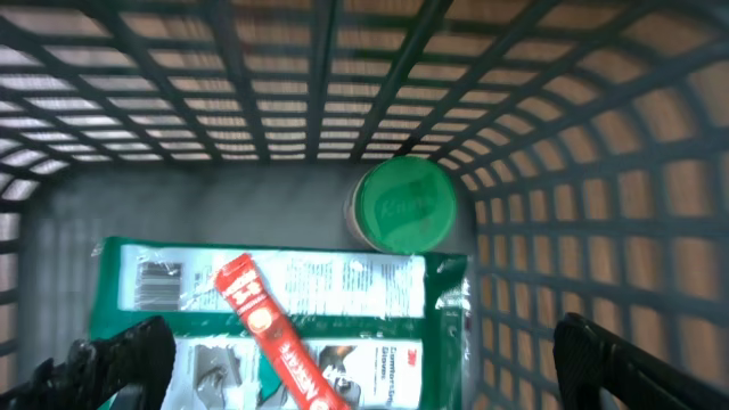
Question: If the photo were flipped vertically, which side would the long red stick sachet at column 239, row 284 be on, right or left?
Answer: left

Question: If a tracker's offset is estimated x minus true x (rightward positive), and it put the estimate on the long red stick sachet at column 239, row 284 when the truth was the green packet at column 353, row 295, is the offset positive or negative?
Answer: negative

